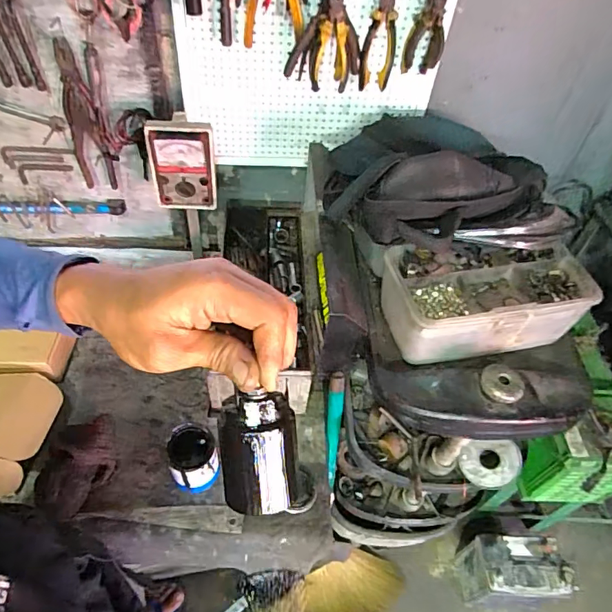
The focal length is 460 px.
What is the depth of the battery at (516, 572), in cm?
115.8
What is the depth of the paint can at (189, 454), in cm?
79.3
